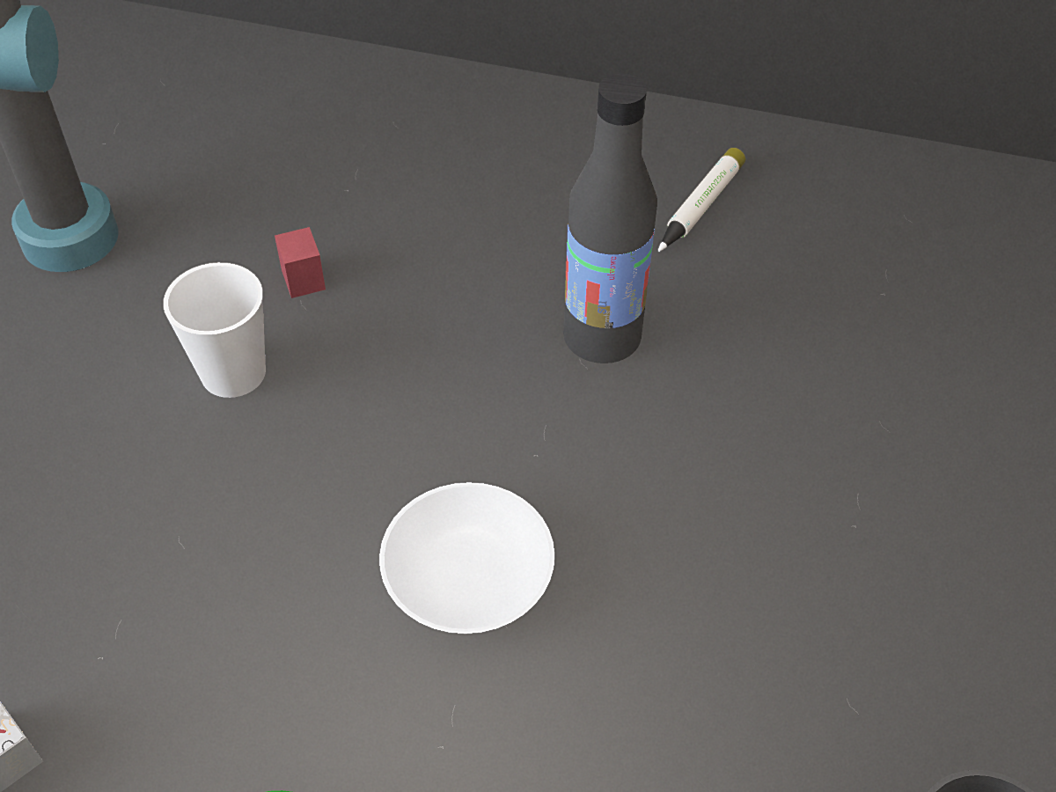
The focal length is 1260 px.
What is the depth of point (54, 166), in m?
0.942
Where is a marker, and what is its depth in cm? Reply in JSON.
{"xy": [703, 196], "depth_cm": 103.9}
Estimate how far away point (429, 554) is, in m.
0.840
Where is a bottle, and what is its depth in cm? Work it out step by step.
Pixel: (611, 231)
Edge pixels: (568, 216), (654, 220)
Size in pixels = √((654 - 568)² + (220 - 216)²) = 86 px
True size ≈ 5.8 cm
Distance from the camera = focal length · true size / size in pixels = 1260 · 5.8 / 86 = 85.0 cm
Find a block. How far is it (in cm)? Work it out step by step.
Pixel: (300, 262)
Edge pixels: (293, 231), (308, 293)
Size in pixels = √((308 - 293)² + (293 - 231)²) = 64 px
True size ≈ 4.9 cm
Distance from the camera = focal length · true size / size in pixels = 1260 · 4.9 / 64 = 96.5 cm
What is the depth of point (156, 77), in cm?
115.8
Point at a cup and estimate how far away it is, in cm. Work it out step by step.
Pixel: (215, 308)
Edge pixels: (197, 267), (257, 386)
Size in pixels = √((257 - 197)² + (386 - 267)²) = 133 px
True size ≈ 9.6 cm
Distance from the camera = focal length · true size / size in pixels = 1260 · 9.6 / 133 = 90.9 cm
